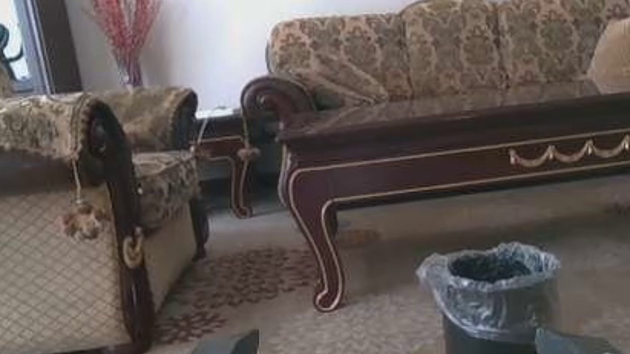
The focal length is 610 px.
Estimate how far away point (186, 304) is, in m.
1.872
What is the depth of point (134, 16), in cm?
340.2
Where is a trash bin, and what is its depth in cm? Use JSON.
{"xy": [494, 295], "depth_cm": 102.3}
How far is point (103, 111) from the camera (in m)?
1.392
